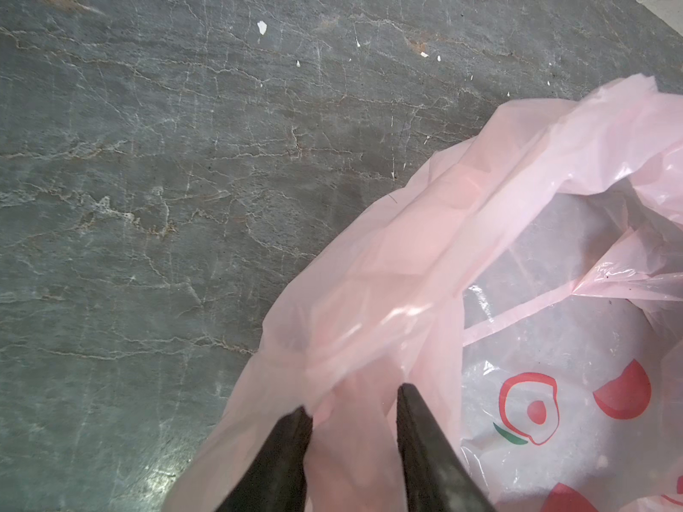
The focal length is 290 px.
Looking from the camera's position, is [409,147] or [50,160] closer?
[50,160]

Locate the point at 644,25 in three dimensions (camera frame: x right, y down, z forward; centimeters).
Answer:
(38.9, -27.6, 33.7)

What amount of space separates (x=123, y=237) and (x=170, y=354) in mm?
63

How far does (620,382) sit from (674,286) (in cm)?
8.1

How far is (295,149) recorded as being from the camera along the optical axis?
19.0cm

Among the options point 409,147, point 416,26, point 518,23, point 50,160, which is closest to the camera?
point 50,160

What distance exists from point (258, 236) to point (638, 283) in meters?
0.292

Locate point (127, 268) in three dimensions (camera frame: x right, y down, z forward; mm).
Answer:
(-111, 6, 156)

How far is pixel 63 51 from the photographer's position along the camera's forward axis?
168 millimetres

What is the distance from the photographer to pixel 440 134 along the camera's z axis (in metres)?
0.221

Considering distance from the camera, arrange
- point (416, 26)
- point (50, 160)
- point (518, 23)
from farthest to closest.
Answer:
point (518, 23)
point (416, 26)
point (50, 160)

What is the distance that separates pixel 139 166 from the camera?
0.546ft

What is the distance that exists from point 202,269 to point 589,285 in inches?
11.02

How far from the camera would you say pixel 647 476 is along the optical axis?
18.7 centimetres

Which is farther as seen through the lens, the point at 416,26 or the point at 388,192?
the point at 416,26

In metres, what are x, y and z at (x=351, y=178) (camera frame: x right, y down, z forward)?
(0.008, -0.050, 0.196)

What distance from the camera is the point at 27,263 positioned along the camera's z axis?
147 millimetres

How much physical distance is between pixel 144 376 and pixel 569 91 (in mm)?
406

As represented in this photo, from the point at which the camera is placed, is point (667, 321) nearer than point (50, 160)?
No

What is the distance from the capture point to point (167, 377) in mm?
151

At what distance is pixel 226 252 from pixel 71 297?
0.237ft

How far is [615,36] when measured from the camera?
0.314m

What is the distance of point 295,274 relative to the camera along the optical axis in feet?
0.573
